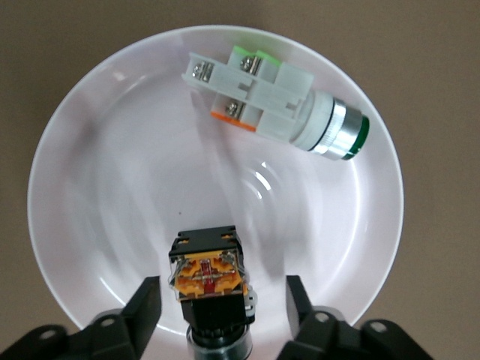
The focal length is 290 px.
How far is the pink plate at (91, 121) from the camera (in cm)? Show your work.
True span ~ 18.1 cm
Edge pixels: (28, 192), (403, 192)
Apparent span = 403 - 28 = 375 px
Depth = focal length * true span / apparent span = 290 * 18.1 / 375 = 14.0 cm
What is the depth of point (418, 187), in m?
0.165
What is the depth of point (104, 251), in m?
0.157
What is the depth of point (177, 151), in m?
0.147
